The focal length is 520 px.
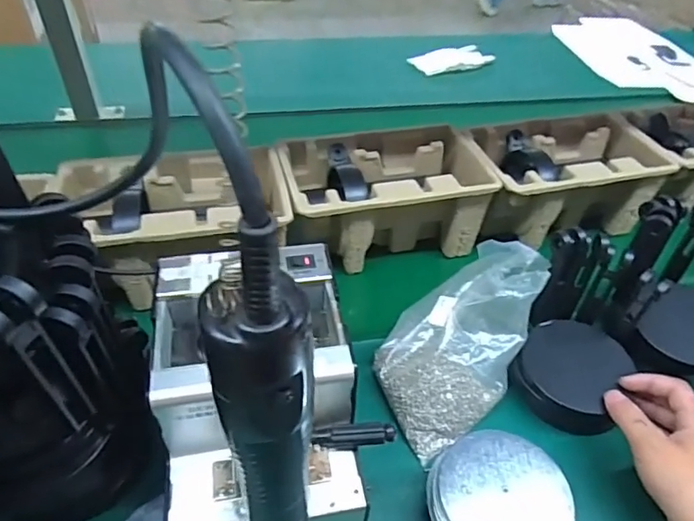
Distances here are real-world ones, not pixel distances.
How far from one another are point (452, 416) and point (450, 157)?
33.3 centimetres

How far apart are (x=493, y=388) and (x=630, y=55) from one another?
97.6 cm

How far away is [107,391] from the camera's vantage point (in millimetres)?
301

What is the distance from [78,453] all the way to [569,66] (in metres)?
1.088

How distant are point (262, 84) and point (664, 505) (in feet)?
2.875

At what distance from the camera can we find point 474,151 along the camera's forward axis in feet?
2.006

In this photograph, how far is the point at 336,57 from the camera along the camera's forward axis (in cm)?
101.5

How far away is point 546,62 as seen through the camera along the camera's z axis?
107.5cm

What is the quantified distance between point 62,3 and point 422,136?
20.44 inches

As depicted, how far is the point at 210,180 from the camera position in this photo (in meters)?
0.594

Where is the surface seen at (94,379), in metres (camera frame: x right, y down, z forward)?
(-0.140, 0.066, 0.289)

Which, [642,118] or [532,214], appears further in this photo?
[642,118]

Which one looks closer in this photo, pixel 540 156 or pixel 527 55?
pixel 540 156

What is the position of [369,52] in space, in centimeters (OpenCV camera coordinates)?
(4.5, -40.7, 103.4)

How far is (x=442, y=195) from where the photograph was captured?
21.93 inches

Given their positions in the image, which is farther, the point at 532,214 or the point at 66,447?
the point at 532,214

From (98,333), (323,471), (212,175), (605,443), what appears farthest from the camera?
(212,175)

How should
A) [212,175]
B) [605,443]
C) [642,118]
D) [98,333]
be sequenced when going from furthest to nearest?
[642,118], [212,175], [605,443], [98,333]

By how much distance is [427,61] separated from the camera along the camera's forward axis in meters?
1.028

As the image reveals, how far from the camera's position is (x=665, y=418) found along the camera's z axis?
17.63 inches

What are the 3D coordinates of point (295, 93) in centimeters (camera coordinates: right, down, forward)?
(-9.7, -31.5, 99.7)

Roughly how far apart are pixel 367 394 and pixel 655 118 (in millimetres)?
554

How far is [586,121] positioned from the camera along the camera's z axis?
696 mm
